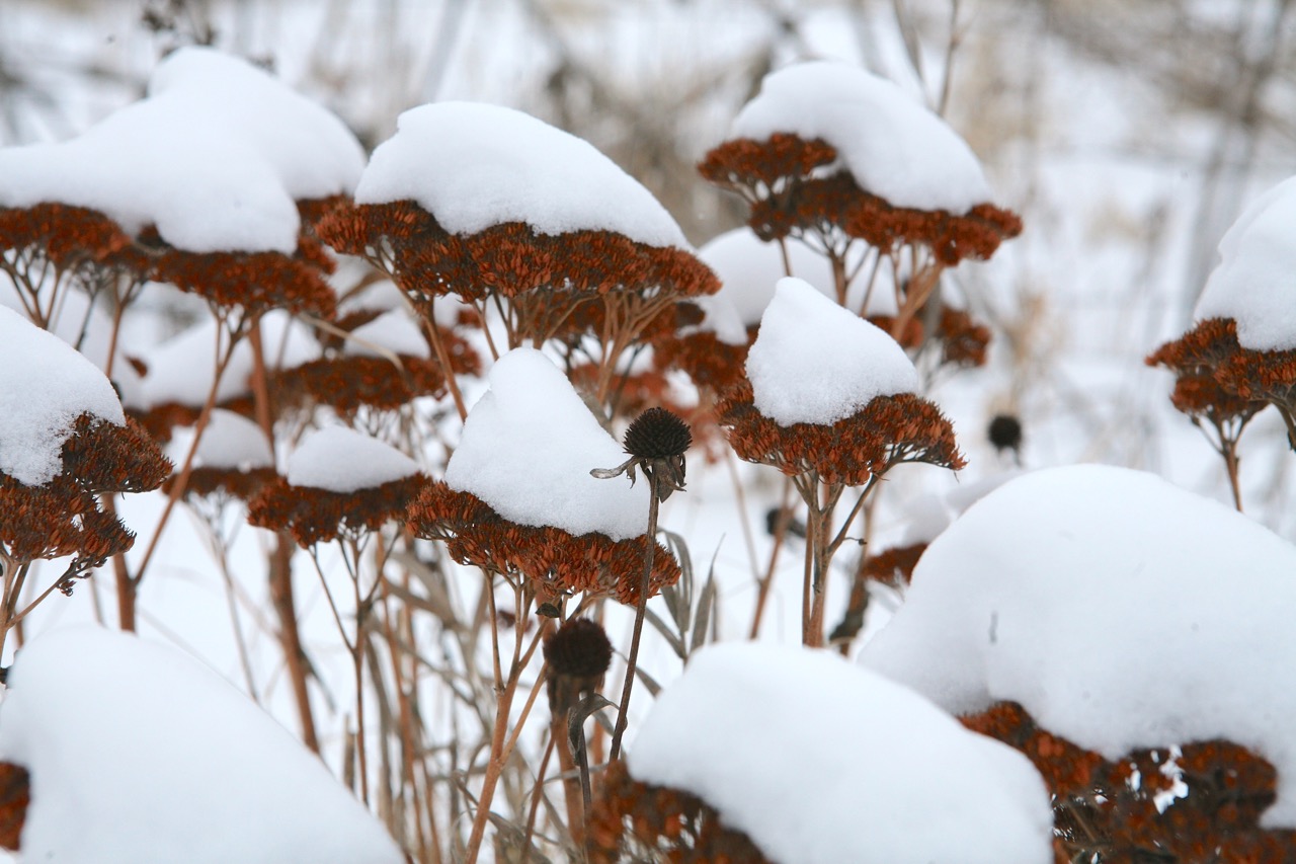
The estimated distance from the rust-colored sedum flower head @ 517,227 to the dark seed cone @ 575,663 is 4.9 in.
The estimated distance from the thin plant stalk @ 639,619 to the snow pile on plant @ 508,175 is 5.1 in.
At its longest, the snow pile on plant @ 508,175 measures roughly 3.5 in.
